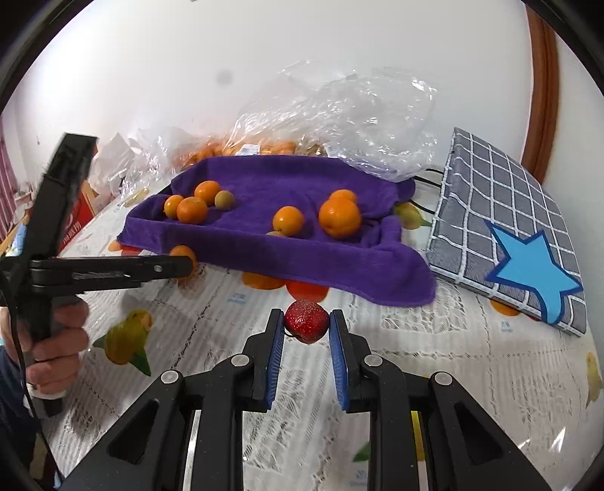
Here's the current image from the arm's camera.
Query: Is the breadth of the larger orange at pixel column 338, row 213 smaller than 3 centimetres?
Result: no
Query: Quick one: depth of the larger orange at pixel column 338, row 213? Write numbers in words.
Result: twenty-two centimetres
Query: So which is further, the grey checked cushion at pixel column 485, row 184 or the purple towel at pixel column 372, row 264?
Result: the grey checked cushion
